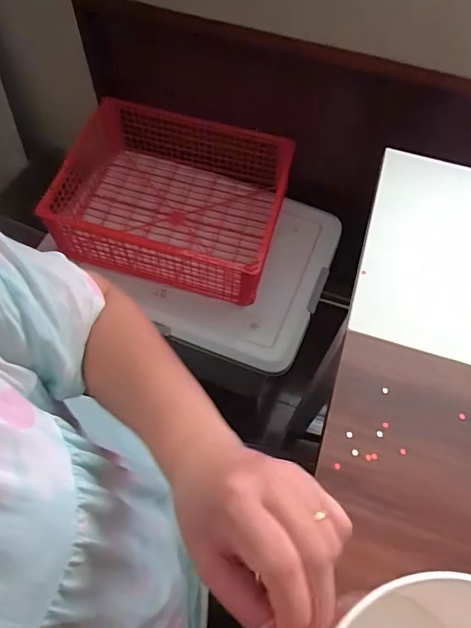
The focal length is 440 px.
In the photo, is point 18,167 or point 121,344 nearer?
point 121,344

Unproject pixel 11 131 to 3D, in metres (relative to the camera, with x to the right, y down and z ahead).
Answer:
(-0.541, -0.440, 1.069)

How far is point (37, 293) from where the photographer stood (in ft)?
0.97

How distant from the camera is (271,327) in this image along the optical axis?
0.94m

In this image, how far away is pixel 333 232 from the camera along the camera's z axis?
40.31 inches

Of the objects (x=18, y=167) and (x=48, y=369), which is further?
(x=18, y=167)

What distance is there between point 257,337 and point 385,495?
55.7 cm

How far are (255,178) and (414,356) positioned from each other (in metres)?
0.72

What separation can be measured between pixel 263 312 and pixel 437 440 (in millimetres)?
572

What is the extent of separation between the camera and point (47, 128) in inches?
41.18

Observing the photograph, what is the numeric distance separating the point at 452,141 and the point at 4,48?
0.95 metres

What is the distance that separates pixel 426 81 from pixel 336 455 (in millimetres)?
705

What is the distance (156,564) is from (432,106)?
2.847 feet

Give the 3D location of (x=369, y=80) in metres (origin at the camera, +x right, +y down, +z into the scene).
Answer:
(0.243, -0.425, 0.809)

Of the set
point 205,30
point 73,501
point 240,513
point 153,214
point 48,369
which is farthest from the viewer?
point 153,214

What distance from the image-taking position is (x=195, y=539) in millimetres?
241

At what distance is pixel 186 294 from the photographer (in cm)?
95.7

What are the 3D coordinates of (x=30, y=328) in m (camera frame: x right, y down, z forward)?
(-0.132, 0.009, 0.285)

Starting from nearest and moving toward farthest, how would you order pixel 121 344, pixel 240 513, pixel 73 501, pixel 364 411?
pixel 240 513 → pixel 73 501 → pixel 121 344 → pixel 364 411

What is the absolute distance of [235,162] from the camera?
1.02 m

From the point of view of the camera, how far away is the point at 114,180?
3.395 feet

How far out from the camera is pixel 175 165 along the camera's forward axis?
3.484 feet

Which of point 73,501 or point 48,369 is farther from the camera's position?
point 48,369
